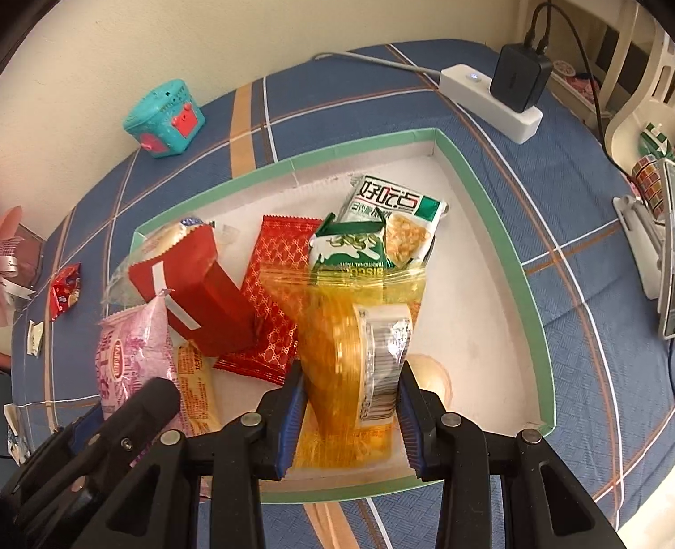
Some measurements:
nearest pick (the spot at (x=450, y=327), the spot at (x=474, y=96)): The spot at (x=450, y=327)
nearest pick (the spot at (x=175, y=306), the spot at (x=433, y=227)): The spot at (x=175, y=306)
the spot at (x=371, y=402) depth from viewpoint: 9.5 centimetres
